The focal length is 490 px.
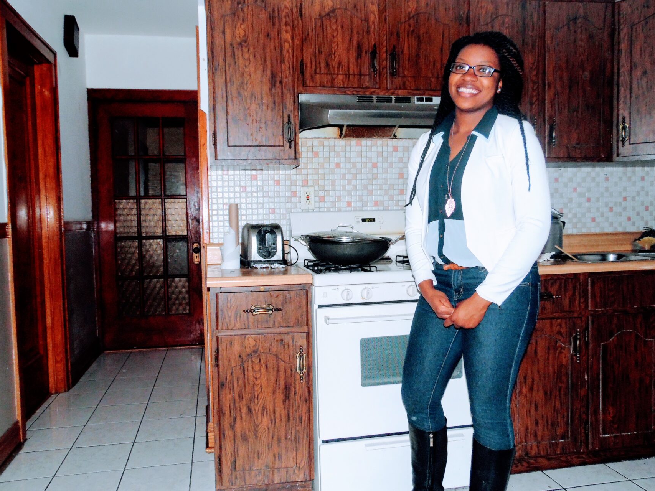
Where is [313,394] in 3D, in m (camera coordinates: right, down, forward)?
(-0.06, 0.60, 1.97)

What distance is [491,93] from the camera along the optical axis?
4.56 ft

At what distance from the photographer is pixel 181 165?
13.7 ft

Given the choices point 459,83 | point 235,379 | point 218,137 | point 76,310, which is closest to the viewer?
point 459,83

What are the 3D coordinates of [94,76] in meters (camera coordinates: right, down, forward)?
(-1.89, -1.37, 3.93)

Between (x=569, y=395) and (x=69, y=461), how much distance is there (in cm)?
227

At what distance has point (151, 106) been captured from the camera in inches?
160

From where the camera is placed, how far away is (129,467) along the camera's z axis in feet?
7.19

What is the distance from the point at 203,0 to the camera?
2.41m

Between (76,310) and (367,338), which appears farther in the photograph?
(76,310)

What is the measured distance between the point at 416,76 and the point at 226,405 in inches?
68.5

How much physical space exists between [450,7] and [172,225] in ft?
9.15

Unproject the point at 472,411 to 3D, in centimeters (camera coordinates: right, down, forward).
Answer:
(42, 48, 143)

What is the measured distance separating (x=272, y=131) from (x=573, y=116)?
1549 millimetres

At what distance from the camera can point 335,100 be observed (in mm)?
2361

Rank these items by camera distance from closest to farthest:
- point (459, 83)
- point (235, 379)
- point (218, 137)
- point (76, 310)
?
point (459, 83) < point (235, 379) < point (218, 137) < point (76, 310)

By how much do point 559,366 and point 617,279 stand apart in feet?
1.49

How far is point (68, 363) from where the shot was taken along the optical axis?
10.5ft

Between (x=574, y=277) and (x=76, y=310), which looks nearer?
(x=574, y=277)

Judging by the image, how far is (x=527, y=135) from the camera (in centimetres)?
133

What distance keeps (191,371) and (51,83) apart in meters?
2.17

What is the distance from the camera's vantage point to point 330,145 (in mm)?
2630
